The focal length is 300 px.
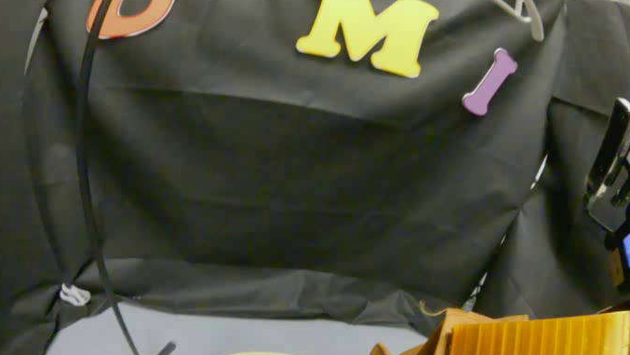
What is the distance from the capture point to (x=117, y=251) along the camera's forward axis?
85.9cm

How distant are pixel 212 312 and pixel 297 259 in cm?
37.5

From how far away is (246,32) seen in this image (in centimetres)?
64.5

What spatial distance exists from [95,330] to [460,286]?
1440mm

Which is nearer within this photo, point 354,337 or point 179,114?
point 179,114

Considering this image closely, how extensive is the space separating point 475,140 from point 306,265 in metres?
0.723

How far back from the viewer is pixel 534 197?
87.4cm

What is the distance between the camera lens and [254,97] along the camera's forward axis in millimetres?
715

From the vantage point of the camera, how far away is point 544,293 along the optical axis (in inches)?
28.11

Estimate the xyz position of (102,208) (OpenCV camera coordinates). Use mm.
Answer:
(-670, 69, 777)

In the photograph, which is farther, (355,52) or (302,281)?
(302,281)

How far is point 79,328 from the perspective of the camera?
2.409 ft

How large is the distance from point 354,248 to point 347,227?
3.91 inches

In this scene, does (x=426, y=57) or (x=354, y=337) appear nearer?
(x=426, y=57)

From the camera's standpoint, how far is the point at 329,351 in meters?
0.870

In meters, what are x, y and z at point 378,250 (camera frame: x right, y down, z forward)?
(0.214, 0.272, 0.970)

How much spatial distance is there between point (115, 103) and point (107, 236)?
0.507m

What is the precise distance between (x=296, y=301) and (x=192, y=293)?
0.369 meters

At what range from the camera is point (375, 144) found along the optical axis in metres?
0.822

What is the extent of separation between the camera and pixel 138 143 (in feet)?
2.332

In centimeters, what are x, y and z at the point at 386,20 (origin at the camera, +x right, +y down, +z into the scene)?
(17.7, -47.8, 67.0)
